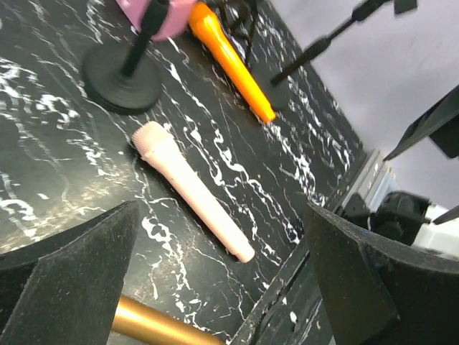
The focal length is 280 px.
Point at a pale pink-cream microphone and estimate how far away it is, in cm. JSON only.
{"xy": [158, 149], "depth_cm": 35.2}
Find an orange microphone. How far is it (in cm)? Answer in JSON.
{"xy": [204, 24], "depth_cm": 46.8}
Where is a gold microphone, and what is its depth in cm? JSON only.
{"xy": [138, 321], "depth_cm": 28.9}
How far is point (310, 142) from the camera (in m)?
0.598
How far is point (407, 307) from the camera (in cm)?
6.7
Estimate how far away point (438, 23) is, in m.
0.541
